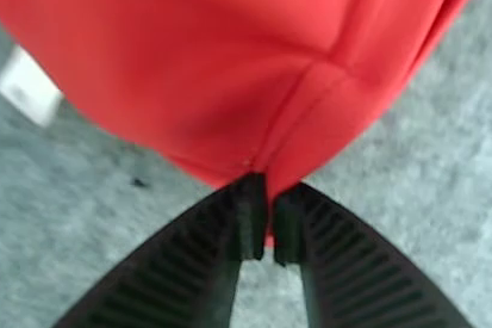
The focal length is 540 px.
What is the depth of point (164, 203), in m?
0.135
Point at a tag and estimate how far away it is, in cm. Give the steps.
Position in the image: (25, 87)
Edges: (4, 65), (57, 111)
Apparent span = √((57 - 4)² + (111 - 65)²) = 70 px
Physical span ≈ 1.7 cm
Distance = focal length · physical span / apparent span = 540 · 1.7 / 70 = 13.1 cm
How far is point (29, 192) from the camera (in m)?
0.136
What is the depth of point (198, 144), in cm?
12.5
